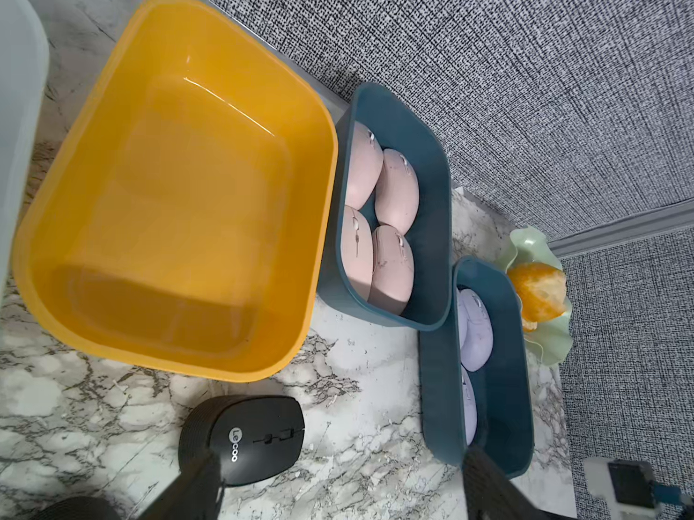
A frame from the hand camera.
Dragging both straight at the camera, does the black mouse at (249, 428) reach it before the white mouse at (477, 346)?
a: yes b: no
a: yes
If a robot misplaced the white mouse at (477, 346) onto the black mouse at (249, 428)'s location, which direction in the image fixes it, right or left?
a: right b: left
a: right
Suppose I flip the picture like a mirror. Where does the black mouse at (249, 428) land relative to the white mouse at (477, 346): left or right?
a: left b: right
b: right
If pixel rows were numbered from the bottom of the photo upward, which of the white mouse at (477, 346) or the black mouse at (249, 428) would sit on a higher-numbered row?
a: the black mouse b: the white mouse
b: the white mouse
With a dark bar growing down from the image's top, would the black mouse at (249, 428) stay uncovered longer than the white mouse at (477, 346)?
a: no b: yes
b: yes
